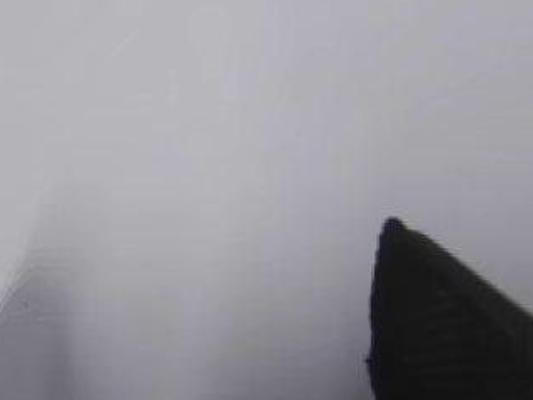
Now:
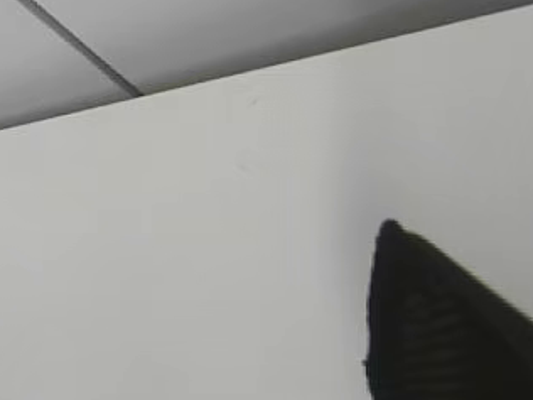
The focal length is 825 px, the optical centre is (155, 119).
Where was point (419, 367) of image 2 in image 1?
on the gripper
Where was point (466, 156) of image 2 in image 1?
[222, 46]
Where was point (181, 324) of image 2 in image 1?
out of view
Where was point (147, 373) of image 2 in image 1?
out of view
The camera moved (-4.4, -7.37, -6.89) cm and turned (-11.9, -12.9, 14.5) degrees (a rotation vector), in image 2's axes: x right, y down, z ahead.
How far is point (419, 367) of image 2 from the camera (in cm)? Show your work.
Same point in image 1: it moves with the camera, so can't triangulate
Estimated depth ≈ 10.1 cm
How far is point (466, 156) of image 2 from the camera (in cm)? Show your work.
Same point in image 1: (222, 46)
Lens distortion: small
Without the rotation = (222, 46) rotated by (11.9, 12.9, -14.5) degrees = (376, -180)
Shift in y = -180 - 156 = -336 px
Pixels from centre = -180 - 119 = -299 px
Depth = (focal length * move down - pixels from centre * move ahead) / shift = (825 * (-7.37) - (-299) * (-6.89)) / (-336) = (-6080.25 - 2060.11) / (-336) = -8140.36 / (-336) = 24.2 cm
